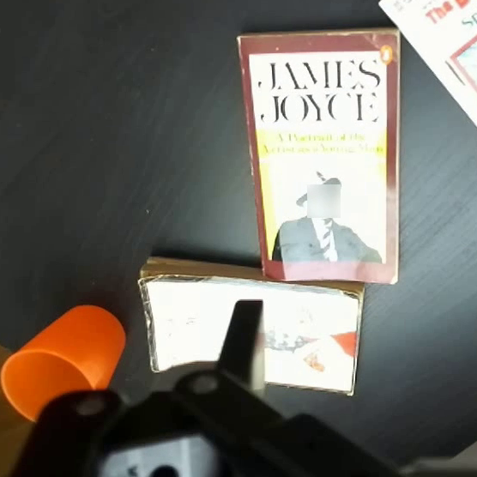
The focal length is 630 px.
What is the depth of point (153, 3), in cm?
42.1
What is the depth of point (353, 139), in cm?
44.5
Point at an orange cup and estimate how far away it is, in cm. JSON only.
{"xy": [59, 348], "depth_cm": 47.7}
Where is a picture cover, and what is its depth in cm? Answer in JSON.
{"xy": [319, 75], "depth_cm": 42.8}
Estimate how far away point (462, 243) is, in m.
0.48
